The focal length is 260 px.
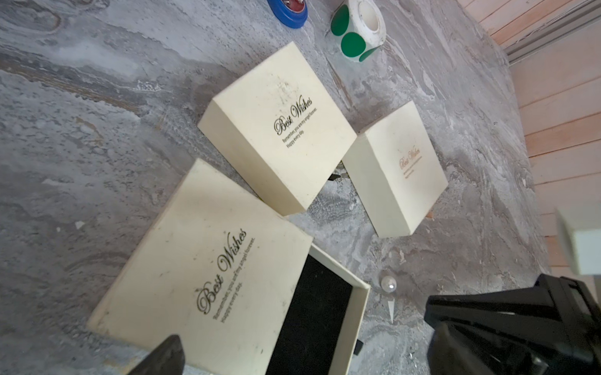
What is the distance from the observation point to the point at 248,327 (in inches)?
4.89

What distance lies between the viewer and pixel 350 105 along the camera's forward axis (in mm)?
256

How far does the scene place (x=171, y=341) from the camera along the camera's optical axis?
8.8 cm

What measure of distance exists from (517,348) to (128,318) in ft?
0.737

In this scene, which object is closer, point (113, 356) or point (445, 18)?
point (113, 356)

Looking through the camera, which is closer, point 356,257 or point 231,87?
point 231,87

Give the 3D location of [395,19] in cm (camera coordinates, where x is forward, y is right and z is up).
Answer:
(34.1, 12.4, 20.5)

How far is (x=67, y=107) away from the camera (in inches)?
5.24

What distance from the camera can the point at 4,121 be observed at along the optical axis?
119 millimetres

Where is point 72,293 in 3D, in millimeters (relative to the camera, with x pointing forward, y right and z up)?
(119, -105, -46)

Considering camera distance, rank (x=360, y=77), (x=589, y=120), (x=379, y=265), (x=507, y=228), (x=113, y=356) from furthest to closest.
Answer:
(x=589, y=120) > (x=507, y=228) > (x=360, y=77) > (x=379, y=265) > (x=113, y=356)

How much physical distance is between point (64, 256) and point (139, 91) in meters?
0.090

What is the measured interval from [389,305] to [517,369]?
3.63 inches

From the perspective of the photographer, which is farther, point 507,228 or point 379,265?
point 507,228

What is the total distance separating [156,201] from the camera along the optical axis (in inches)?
5.74

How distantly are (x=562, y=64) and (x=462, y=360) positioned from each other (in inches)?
32.74

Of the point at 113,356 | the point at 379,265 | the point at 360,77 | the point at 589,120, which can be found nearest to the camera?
the point at 113,356

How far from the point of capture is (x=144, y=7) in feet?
0.540

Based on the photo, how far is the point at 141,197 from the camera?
0.142 meters

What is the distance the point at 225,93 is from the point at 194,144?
40mm

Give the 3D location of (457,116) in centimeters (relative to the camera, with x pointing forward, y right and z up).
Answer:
(39.5, 24.2, 10.2)

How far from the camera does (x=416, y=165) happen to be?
23.8cm

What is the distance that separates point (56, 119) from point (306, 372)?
184 millimetres
